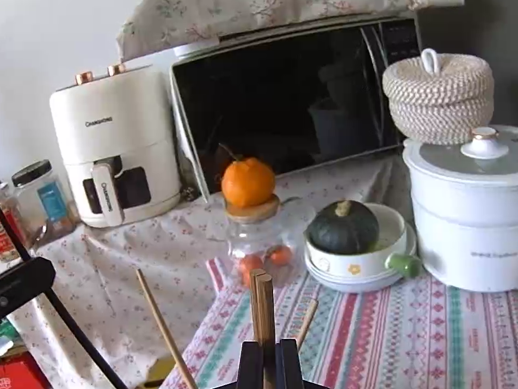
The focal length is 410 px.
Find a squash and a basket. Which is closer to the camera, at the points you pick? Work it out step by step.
Squash: at (346, 226), depth ≈ 56.5 cm
Basket: at (440, 98), depth ≈ 47.1 cm
Compare the depths: 47.1 < 56.5
Closer: basket
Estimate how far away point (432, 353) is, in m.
0.450
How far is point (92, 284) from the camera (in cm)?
78.1
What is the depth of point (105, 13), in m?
0.798
